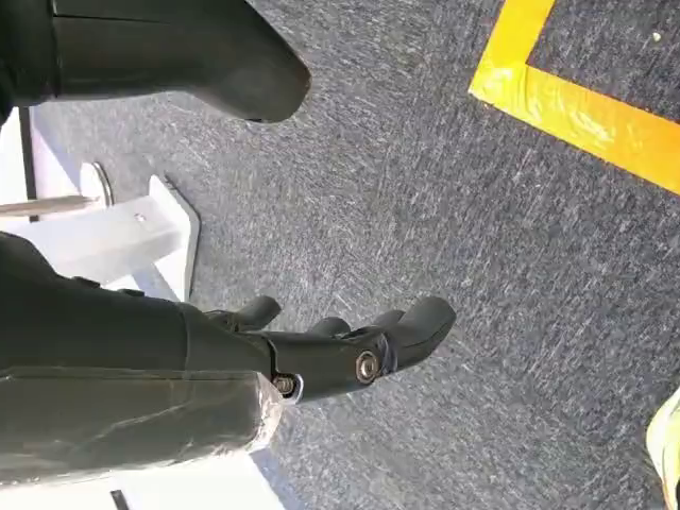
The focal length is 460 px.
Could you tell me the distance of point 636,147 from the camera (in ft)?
1.703

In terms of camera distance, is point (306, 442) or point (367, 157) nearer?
point (367, 157)

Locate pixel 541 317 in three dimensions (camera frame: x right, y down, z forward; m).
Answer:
(0.273, 0.085, 0.634)

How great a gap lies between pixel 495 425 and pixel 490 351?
0.397 ft

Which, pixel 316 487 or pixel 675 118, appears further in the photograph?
pixel 316 487

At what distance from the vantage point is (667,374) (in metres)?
0.537

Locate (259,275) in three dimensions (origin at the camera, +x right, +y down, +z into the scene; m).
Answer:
(-0.197, 0.051, 1.120)

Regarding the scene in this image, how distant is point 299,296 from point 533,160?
0.581m

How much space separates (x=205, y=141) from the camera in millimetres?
1202

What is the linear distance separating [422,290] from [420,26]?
0.408 meters

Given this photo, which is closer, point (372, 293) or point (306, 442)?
point (372, 293)

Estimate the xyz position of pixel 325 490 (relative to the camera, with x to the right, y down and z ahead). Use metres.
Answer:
(-0.035, 0.561, 1.085)

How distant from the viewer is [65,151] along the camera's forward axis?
219.0 cm

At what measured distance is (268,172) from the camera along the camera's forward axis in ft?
3.356

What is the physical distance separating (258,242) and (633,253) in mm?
774

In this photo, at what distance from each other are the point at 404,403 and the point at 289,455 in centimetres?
47.7

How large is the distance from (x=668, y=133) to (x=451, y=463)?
0.592 m

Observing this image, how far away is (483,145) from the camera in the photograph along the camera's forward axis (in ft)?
2.126

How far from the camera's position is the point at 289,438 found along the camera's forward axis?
45.64 inches

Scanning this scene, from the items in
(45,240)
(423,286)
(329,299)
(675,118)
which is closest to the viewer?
(675,118)

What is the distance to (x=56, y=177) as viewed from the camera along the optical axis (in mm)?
2423

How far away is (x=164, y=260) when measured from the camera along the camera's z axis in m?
1.430

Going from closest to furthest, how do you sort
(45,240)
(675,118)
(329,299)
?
(675,118)
(329,299)
(45,240)
